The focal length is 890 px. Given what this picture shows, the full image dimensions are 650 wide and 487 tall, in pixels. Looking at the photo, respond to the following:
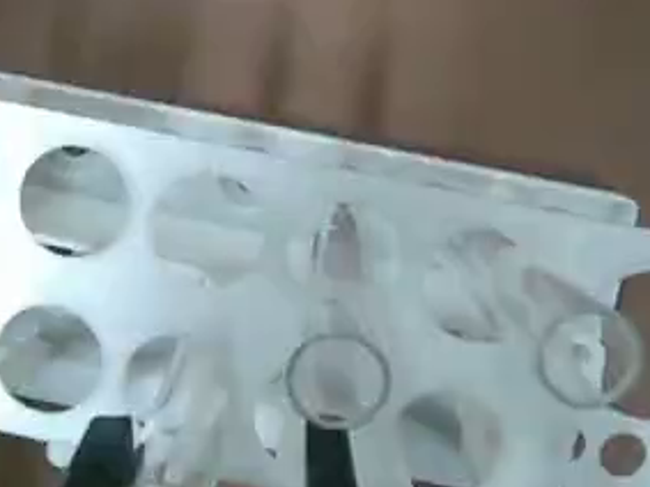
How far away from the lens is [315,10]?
0.27 meters

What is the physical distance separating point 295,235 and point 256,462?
0.162ft

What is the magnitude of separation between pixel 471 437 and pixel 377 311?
36 millimetres

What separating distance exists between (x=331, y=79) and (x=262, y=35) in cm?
2.5

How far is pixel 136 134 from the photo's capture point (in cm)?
17.8

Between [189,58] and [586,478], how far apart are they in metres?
0.16

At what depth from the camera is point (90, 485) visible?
126 millimetres

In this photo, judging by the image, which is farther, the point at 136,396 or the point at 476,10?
the point at 476,10

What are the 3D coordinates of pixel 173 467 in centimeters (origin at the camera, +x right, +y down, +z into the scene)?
(-2.8, 4.0, 16.3)

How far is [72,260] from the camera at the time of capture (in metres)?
0.18

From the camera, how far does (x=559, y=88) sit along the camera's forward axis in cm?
27.2

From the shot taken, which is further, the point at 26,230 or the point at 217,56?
the point at 217,56

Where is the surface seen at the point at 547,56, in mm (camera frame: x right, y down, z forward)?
(67, -57, 270)

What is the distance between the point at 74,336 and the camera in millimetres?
190

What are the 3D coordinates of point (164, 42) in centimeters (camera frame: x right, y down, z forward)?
(-5.0, -6.2, 26.9)

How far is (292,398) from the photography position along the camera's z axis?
18.4 cm

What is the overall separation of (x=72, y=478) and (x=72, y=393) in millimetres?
66

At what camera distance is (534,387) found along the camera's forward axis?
190 millimetres

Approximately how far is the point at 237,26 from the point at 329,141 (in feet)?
0.15

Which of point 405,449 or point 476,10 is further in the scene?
point 476,10

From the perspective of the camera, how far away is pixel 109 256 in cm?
18.1
